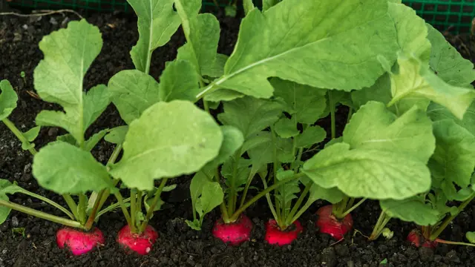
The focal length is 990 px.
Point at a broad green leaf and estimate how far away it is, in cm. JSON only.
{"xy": [368, 172], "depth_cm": 57.6}
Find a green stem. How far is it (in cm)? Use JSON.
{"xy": [263, 194], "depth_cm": 66.0}
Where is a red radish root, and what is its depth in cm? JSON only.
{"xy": [79, 239], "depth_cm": 66.3}
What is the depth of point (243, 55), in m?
0.62
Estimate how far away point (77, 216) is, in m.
0.66
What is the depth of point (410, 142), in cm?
58.3
